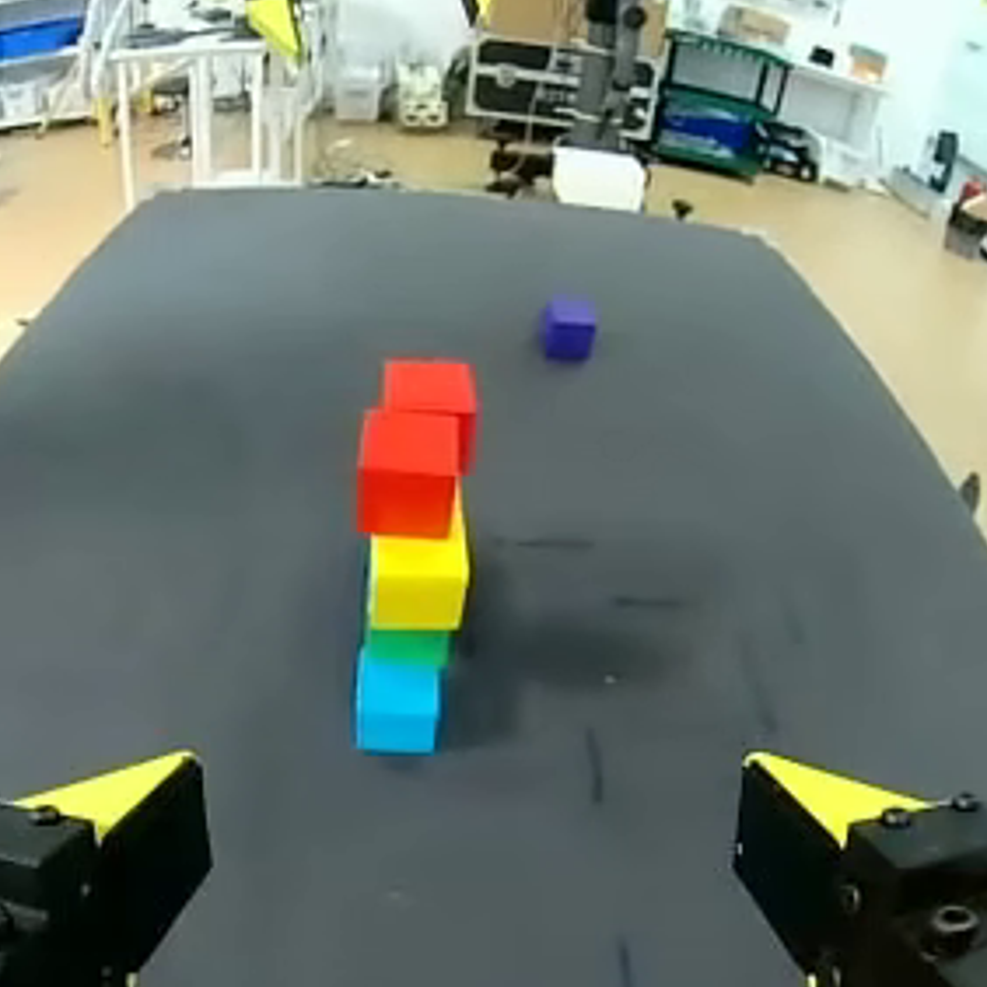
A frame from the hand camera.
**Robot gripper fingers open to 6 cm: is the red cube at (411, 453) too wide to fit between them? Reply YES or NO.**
NO.

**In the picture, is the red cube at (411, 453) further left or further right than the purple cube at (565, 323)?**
Left.

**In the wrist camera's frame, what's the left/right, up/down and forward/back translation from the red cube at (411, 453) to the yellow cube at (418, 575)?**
Right 0.2 cm / down 3.8 cm / forward 0.4 cm.

